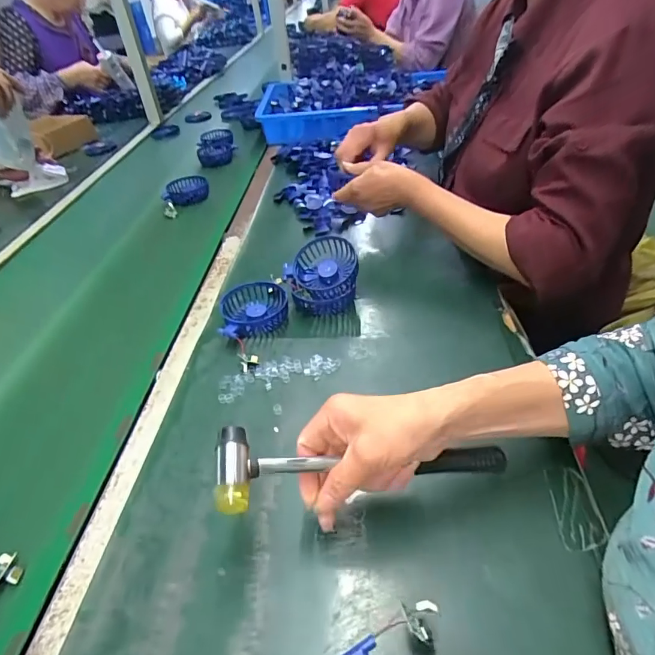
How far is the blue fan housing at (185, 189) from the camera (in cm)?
97.5
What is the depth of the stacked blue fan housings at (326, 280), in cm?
62.3
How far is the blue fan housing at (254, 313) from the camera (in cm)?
60.2
